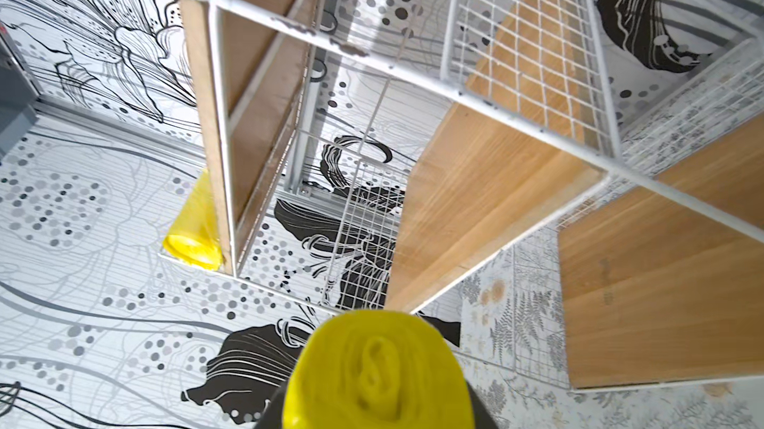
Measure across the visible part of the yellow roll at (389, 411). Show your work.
Physical size ≈ 3.9 cm
Opposite edges: (283, 411), (471, 411)
Apparent size = 471 - 283 = 188 px
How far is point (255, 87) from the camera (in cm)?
20.2
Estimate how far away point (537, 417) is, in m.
0.461
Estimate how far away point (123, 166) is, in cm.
72.6
